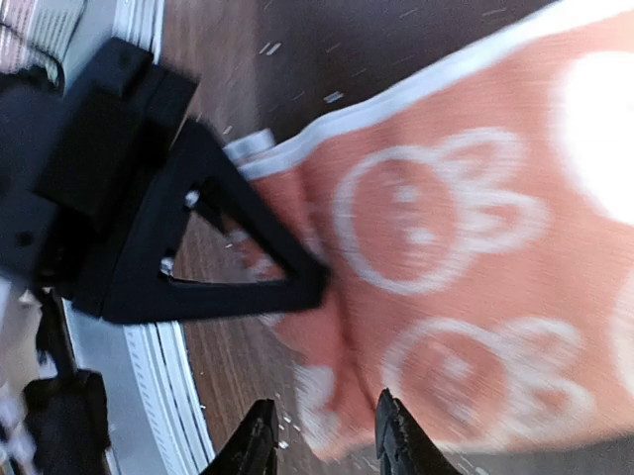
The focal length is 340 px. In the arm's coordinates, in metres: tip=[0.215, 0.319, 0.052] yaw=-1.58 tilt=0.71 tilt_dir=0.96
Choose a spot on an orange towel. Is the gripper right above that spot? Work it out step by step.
Orange towel: pixel (463, 202)
Where the gripper would land: (378, 375)
Gap right in the picture ≈ 0.030 m
Gap up in the picture ≈ 0.063 m
Picture right, in the arm's axes = (cos(yaw), sin(yaw)) = (cos(-1.58), sin(-1.58)) = (-0.009, -1.000)
Picture up, in the arm's axes = (-sin(yaw), cos(yaw)) = (1.000, -0.009)
Move = gap right × picture right + gap up × picture up = 0.030 × (-0.009, -1.000) + 0.063 × (1.000, -0.009) = (0.063, -0.031) m
Target = tip + move = (0.215, 0.319) + (0.063, -0.031) = (0.278, 0.288) m
Length of the move = √(0.063² + (-0.031)²) = 0.070 m
Lined up (within 0.02 m)? 0.070 ≥ 0.02, so no
